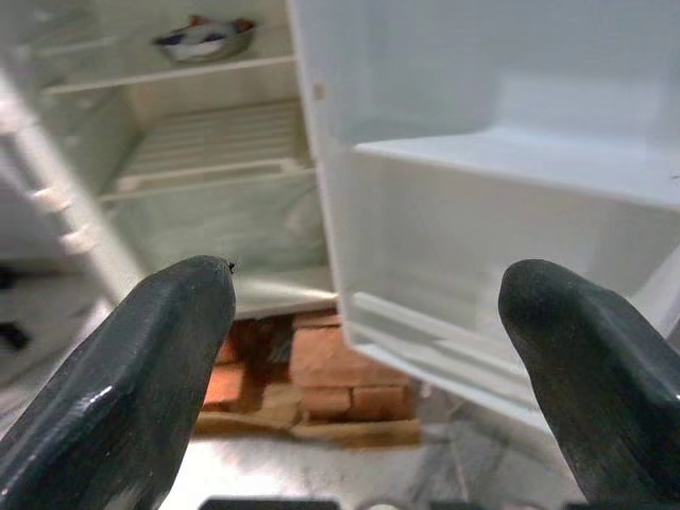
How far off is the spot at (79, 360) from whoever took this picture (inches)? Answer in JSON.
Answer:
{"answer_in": 2.4}
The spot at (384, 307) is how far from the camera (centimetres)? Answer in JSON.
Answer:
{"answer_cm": 55.6}
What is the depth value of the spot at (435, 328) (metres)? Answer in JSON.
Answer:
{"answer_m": 0.528}
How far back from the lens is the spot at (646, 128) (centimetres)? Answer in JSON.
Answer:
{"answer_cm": 33.3}
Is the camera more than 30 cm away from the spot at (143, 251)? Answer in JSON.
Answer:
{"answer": true}
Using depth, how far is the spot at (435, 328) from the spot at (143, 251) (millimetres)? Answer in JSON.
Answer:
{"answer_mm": 547}
